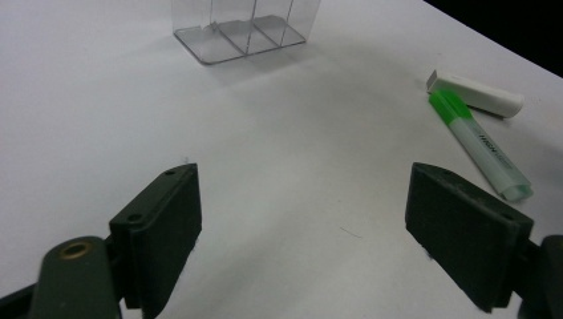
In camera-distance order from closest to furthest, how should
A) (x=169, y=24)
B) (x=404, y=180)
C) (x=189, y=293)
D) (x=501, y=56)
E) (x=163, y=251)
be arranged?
(x=163, y=251) → (x=189, y=293) → (x=404, y=180) → (x=169, y=24) → (x=501, y=56)

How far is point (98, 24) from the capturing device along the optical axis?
0.24 m

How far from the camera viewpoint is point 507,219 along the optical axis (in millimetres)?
64

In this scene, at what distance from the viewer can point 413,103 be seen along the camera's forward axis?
0.28 m

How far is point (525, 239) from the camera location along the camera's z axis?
64 millimetres

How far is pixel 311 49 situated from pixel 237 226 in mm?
217

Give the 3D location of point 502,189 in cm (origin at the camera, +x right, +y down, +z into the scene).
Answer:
(16.9, 2.3, 21.9)

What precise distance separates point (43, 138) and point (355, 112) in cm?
22.0

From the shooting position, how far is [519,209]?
0.22m

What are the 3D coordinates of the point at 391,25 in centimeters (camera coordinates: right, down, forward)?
(15.2, -18.6, 39.8)

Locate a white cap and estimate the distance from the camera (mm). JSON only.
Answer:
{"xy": [476, 93], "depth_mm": 288}

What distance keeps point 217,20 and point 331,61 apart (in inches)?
5.08

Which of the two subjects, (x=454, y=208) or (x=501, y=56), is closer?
(x=454, y=208)

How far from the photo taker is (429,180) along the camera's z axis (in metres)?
0.09

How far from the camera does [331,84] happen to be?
0.27 metres

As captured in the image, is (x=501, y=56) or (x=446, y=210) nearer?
(x=446, y=210)

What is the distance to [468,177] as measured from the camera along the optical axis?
0.758 feet

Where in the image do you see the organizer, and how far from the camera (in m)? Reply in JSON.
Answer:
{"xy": [242, 31], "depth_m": 0.238}

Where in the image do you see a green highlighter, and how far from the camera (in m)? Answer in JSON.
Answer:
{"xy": [478, 142], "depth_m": 0.242}

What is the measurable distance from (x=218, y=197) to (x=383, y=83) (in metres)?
0.21
